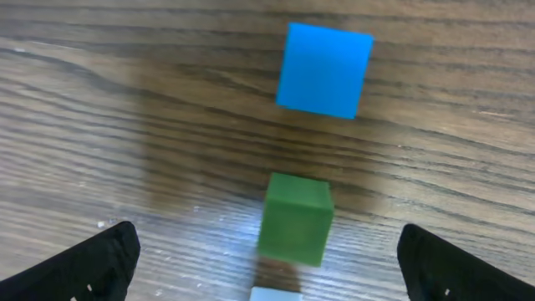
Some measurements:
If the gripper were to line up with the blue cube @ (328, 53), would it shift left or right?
Right.
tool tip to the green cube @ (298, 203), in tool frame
0.4 inches to the right, 0.4 inches up, 0.2 inches forward.
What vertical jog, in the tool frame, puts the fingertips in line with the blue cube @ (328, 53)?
2.4 inches up.
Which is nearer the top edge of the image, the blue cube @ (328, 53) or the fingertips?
The blue cube @ (328, 53).
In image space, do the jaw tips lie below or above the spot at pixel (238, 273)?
Above.
